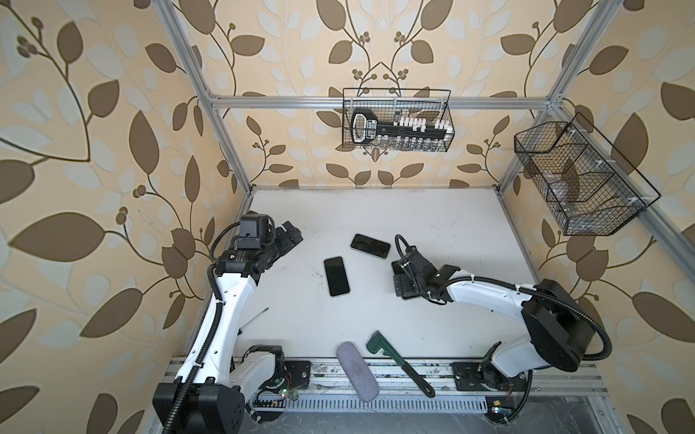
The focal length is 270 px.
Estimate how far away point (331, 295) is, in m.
0.899
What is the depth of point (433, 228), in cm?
108.6
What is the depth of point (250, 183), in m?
1.259
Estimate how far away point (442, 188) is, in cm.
125.5
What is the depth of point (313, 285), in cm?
93.5
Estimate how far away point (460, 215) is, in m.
1.129
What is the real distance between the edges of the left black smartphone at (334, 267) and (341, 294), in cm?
9.7
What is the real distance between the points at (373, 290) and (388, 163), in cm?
55.0
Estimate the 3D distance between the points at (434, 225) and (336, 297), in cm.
49.5
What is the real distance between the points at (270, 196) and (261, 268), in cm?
73.4
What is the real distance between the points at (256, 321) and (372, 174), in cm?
74.9
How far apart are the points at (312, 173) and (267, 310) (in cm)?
60.6
